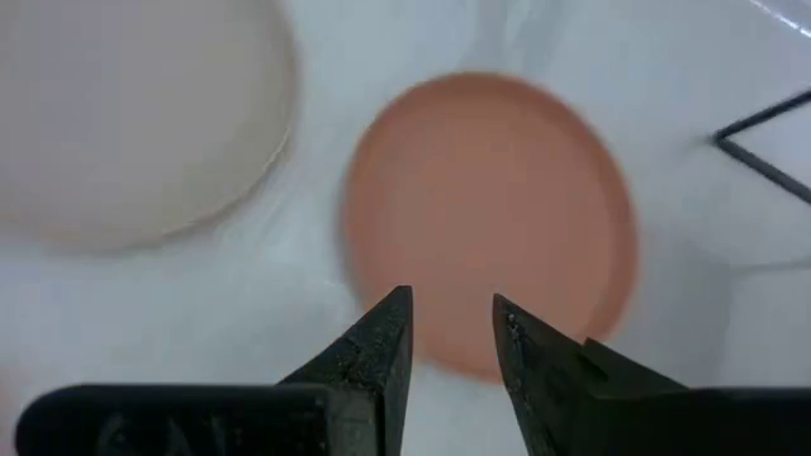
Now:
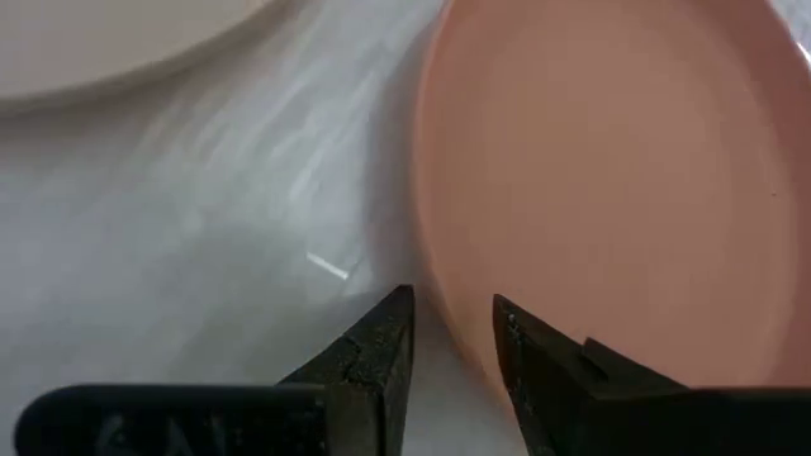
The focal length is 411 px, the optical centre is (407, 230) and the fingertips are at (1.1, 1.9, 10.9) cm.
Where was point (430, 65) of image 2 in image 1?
[354, 173]
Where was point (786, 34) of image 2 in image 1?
[596, 134]
